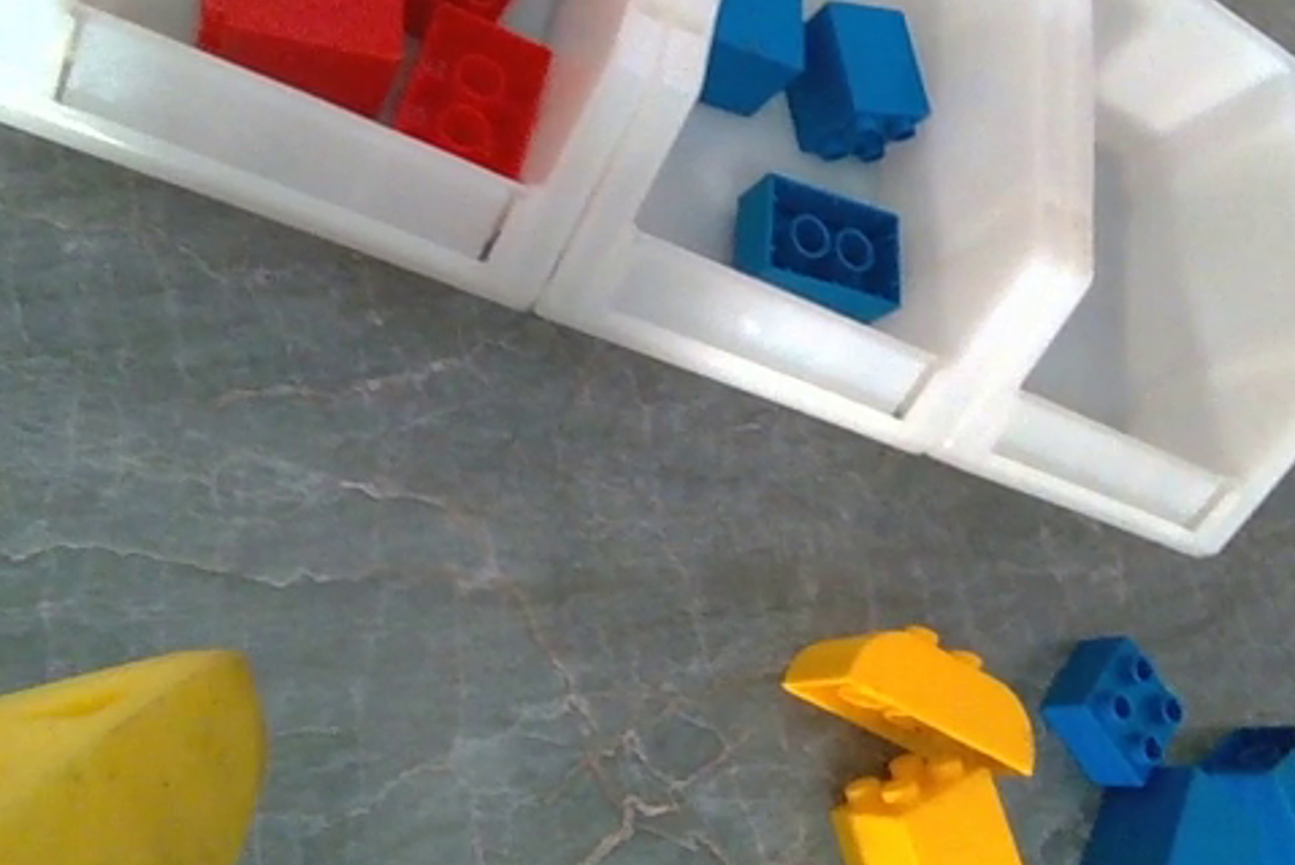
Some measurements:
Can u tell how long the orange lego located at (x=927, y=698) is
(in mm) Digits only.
63
